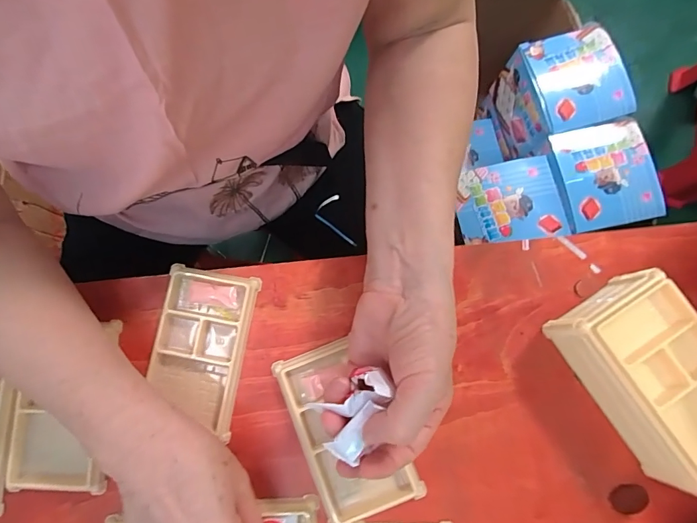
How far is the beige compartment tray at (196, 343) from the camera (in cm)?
34.5
